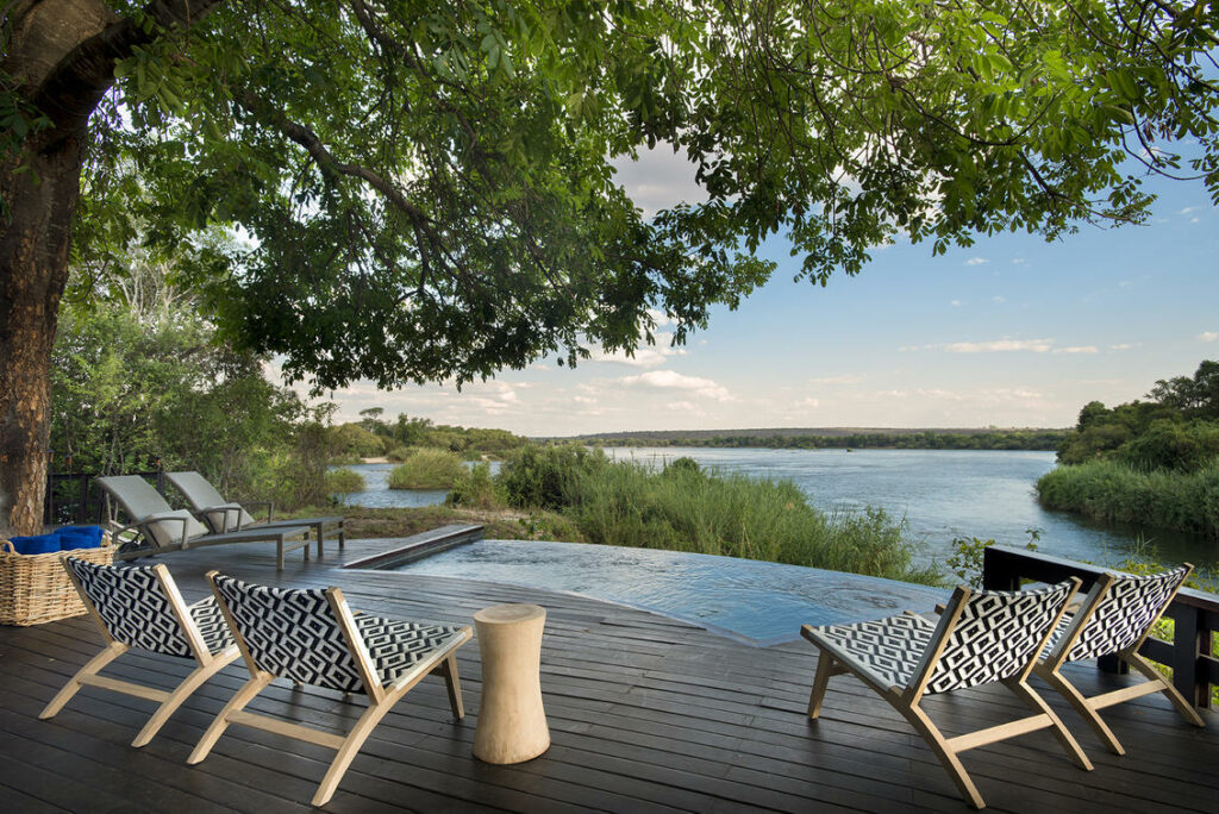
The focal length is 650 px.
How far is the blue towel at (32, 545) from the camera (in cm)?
400.4
